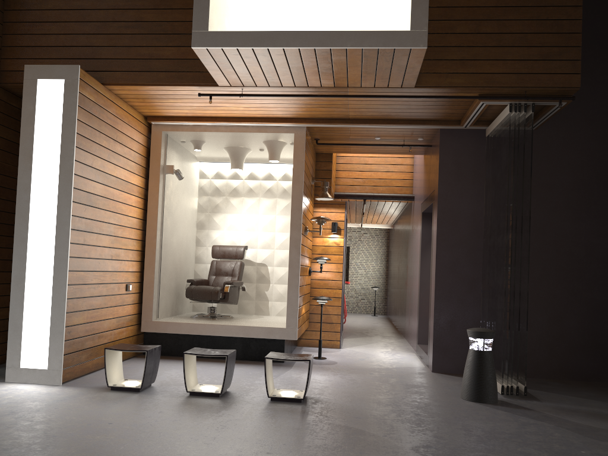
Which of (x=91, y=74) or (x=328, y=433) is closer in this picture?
(x=328, y=433)

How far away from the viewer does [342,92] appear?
217 inches

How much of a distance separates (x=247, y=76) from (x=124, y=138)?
1.87 meters

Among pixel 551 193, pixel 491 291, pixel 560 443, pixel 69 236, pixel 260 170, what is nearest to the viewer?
pixel 560 443

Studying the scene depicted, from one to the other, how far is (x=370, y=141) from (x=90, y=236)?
4.01m

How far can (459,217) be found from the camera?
6553mm

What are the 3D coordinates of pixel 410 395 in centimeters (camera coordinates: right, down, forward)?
(105, 139, 518)

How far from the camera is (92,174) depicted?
17.8 ft

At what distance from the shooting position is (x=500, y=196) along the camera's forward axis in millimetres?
5629

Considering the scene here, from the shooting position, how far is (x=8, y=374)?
5040 mm

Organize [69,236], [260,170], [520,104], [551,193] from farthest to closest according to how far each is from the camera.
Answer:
[260,170], [551,193], [520,104], [69,236]

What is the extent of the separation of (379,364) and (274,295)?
2.16m

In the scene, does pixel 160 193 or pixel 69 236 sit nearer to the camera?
pixel 69 236

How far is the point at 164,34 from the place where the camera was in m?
5.55

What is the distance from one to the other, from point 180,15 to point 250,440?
4346 millimetres

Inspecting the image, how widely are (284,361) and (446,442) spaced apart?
10.9 ft

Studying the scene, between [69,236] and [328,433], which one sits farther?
[69,236]

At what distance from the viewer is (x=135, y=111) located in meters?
6.39

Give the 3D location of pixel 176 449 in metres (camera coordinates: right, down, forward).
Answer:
(-0.82, 1.25, 3.37)

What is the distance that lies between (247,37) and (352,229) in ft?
38.7

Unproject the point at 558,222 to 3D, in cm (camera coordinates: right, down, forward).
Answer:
(311, -38, 644)

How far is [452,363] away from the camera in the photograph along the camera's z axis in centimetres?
649

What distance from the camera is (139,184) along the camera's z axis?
6597 millimetres
